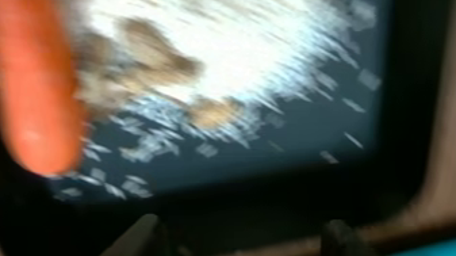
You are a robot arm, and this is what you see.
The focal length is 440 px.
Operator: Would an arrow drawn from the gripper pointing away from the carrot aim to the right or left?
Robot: Right.
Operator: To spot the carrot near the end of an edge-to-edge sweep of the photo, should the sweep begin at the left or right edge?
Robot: Right.
